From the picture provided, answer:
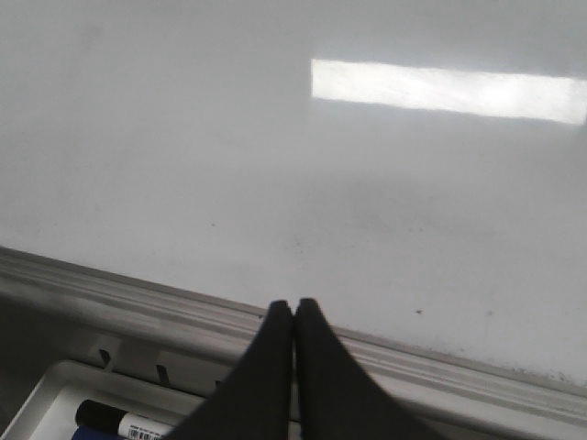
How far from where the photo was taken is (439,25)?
0.627 ft

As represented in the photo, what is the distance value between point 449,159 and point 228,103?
0.316 ft

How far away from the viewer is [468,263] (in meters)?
0.176

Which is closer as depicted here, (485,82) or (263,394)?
(263,394)

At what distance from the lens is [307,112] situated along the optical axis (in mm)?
192

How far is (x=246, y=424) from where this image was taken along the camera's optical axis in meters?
0.064

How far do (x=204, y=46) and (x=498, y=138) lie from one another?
0.131m

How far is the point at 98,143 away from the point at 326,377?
165 mm

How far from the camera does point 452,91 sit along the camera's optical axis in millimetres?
188

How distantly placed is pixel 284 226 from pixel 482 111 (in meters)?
0.094

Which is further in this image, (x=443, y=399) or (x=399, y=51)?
(x=399, y=51)

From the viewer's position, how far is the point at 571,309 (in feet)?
0.561

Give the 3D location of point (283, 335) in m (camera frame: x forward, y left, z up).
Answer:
(0.092, 0.003, -0.026)

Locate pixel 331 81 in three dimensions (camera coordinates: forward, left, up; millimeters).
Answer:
(193, -15, 55)

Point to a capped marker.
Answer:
[124,423]

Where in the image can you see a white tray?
[55,390]

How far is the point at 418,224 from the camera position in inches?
7.11

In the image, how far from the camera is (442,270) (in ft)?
0.585
